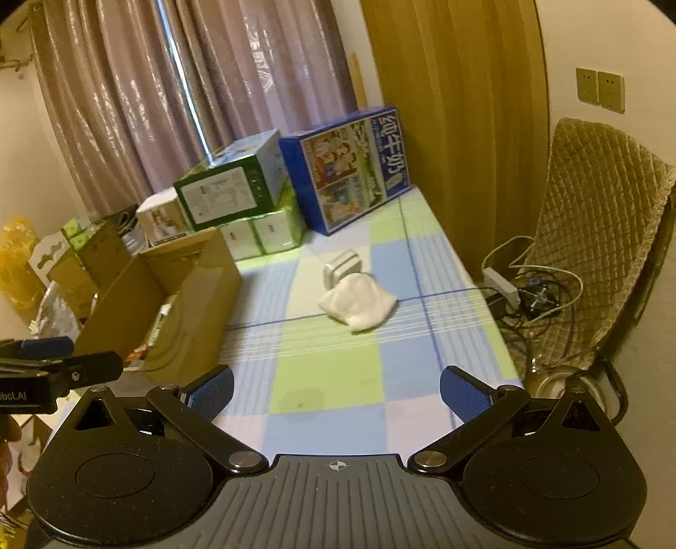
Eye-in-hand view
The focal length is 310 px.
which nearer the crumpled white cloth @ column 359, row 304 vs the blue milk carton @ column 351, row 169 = crumpled white cloth
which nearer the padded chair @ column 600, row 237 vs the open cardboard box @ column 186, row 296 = open cardboard box
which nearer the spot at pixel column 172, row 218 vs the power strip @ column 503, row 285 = spot at pixel column 172, row 218
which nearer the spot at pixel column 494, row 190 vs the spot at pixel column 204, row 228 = spot at pixel column 204, row 228
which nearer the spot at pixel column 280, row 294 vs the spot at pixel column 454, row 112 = spot at pixel column 280, row 294
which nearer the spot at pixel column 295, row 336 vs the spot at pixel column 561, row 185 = spot at pixel column 295, row 336
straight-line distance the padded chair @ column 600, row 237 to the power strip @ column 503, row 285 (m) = 0.305
